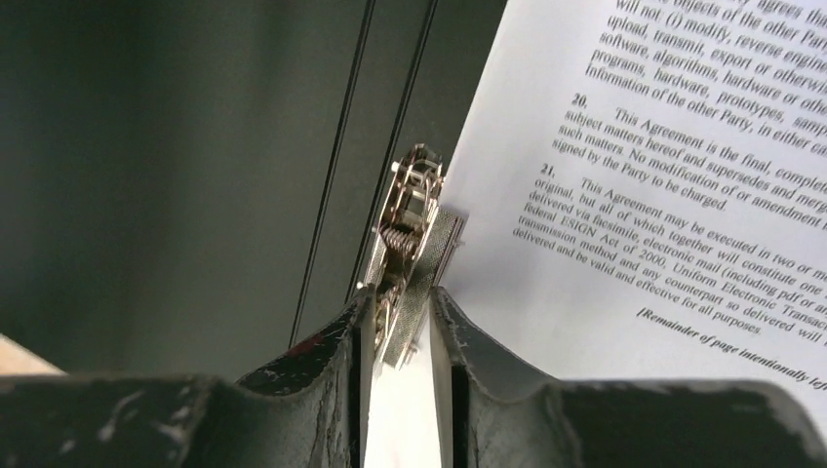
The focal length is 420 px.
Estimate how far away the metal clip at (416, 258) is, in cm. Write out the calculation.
Actual span: about 2.7 cm
Edges: (373, 246), (445, 266)
Span in pixels = sqrt((445 - 373)^2 + (266 - 246)^2) = 75 px
Distance from the camera = focal length * actual span / span in pixels = 420 * 2.7 / 75 = 15.1 cm
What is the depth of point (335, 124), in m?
0.15
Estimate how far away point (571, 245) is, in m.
0.14
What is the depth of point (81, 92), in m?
0.18
